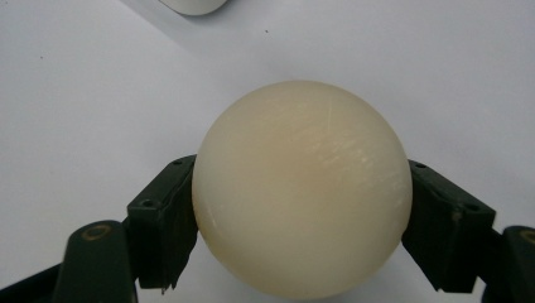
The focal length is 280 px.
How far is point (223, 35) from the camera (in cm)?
16.6
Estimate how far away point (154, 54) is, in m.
0.164
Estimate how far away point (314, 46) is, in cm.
16.3
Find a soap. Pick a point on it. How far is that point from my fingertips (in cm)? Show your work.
Where the fingertips would meet: pixel (288, 167), depth ≈ 11.2 cm
Soap: pixel (302, 190), depth ≈ 6.9 cm
Ahead = object depth - fingertip depth = 6.9 - 11.2 = -4.3 cm
Right of the fingertips ≈ 0.0 cm
Down from the fingertips ≈ 0.3 cm
Straight-line distance = √(ahead² + right² + down²) = √((-4.3)² + 0.0² + 0.3²) = 4.3 cm
